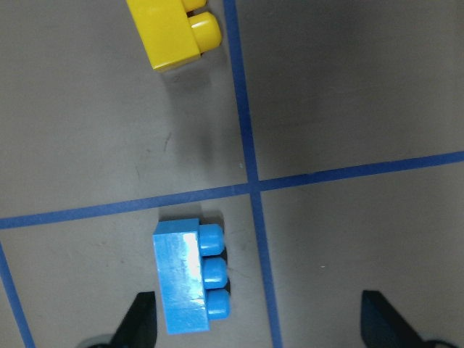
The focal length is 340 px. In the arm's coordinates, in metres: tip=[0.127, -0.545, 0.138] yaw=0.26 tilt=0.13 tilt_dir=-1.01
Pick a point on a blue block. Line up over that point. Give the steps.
Blue block: pixel (192, 275)
Going straight down, the gripper lands at: (241, 204)
Offset right in the image ≈ -0.043 m
Offset up in the image ≈ -0.051 m
Image right, in the arm's axes = (cos(yaw), sin(yaw)) = (cos(0.26), sin(0.26)) = (0.966, 0.257)
Image up, in the arm's axes = (-sin(yaw), cos(yaw)) = (-0.257, 0.966)
Move = offset right · image right + offset up · image up = -0.043 · (0.966, 0.257) + (-0.051) · (-0.257, 0.966) = (-0.028, -0.060) m
New position = tip + move = (0.127, -0.545) + (-0.028, -0.060) = (0.099, -0.605) m
Length of the move = √((-0.028)² + (-0.060)²) = 0.066 m
Lined up before the move (within 0.02 m)? 0.066 ≥ 0.02, so no
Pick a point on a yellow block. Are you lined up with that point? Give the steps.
Yellow block: pixel (176, 38)
Going straight down, the gripper lands at: (241, 204)
Offset right in the image ≈ -0.047 m
Offset up in the image ≈ 0.135 m
Image right, in the arm's axes = (cos(yaw), sin(yaw)) = (cos(0.26), sin(0.26)) = (0.966, 0.257)
Image up, in the arm's axes = (-sin(yaw), cos(yaw)) = (-0.257, 0.966)
Move = offset right · image right + offset up · image up = -0.047 · (0.966, 0.257) + 0.135 · (-0.257, 0.966) = (-0.080, 0.118) m
New position = tip + move = (0.127, -0.545) + (-0.080, 0.118) = (0.047, -0.427) m
Length of the move = √((-0.080)² + 0.118²) = 0.143 m
Lined up (within 0.02 m)? 0.143 ≥ 0.02, so no
